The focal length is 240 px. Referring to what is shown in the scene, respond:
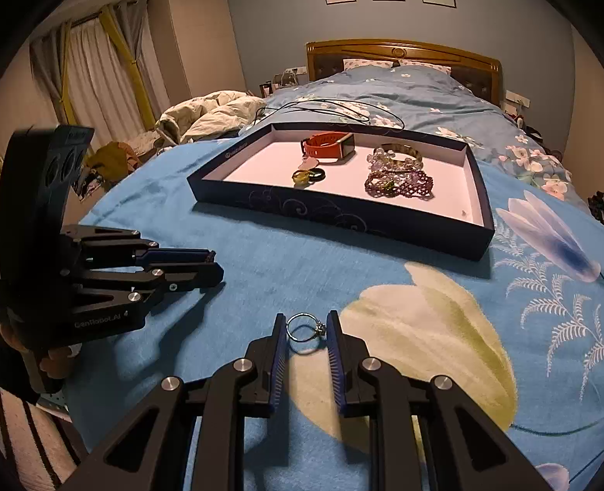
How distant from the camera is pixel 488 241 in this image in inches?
5.07

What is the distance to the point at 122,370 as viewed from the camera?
118mm

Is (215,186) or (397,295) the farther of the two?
(215,186)

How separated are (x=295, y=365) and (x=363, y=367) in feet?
0.179

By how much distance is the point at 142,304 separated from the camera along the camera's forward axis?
9.8 cm

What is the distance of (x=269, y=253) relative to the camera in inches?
7.15

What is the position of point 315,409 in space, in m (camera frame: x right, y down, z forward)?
(0.007, 0.081, 0.098)

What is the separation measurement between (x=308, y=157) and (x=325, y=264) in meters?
0.183

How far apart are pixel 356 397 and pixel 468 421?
3.9cm

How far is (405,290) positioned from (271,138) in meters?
0.320

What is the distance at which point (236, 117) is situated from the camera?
32.85 inches

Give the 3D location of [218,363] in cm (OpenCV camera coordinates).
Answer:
(-4.9, 6.9, 12.1)

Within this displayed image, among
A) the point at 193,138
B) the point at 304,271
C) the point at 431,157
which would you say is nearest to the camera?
the point at 304,271

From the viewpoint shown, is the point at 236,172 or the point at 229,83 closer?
the point at 236,172

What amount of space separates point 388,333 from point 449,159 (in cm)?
25.3

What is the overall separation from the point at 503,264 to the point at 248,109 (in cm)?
101.8

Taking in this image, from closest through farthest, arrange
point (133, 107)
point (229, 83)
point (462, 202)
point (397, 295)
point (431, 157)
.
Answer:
1. point (397, 295)
2. point (462, 202)
3. point (431, 157)
4. point (133, 107)
5. point (229, 83)

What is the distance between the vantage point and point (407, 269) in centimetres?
15.1

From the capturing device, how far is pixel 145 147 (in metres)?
1.707

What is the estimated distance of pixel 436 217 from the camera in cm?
14.1

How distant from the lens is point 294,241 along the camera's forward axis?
18.7cm

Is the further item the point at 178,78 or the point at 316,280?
the point at 178,78

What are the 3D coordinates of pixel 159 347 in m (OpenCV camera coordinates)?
(-0.099, 0.068, 0.132)
